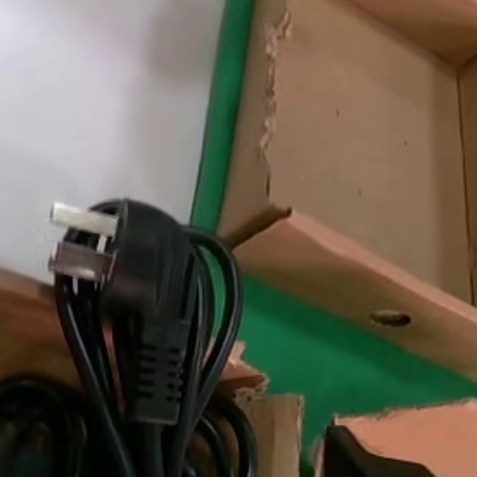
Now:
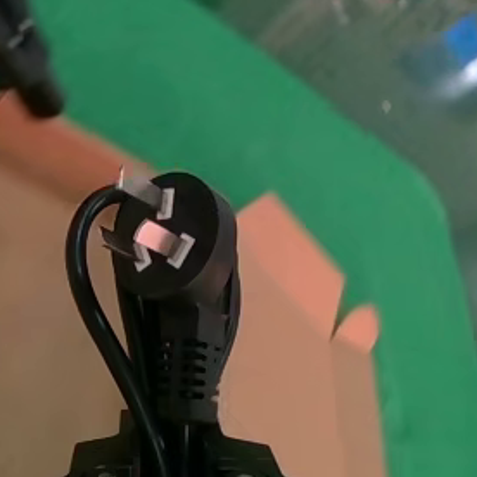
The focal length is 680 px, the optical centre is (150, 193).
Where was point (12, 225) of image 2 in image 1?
[318, 34]
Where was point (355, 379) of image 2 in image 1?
out of view
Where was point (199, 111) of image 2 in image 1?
out of view
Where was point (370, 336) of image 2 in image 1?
out of view
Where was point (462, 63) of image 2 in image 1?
out of view
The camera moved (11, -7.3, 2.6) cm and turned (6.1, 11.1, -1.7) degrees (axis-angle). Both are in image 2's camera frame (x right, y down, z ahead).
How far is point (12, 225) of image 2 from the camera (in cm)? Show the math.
Match in image 1: (318, 34)
Lens distortion: small
Corrected for the turn = (318, 34) rotated by (-6.1, -11.1, 1.7) degrees = (184, 115)
Parallax in x = 184 - 12 = 172 px
Pixels from centre = 184 - 150 = 34 px
Depth = (focal length * move right - pixels from centre * move ahead) / parallax = (680 * 11 - 34 * 2.6) / 172 = (7480 - 88.4) / 172 = 7391.6 / 172 = 43.0 cm
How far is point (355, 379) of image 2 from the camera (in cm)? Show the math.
Match in image 1: out of view, so can't triangulate
Depth by eye ≈ 55.5 cm
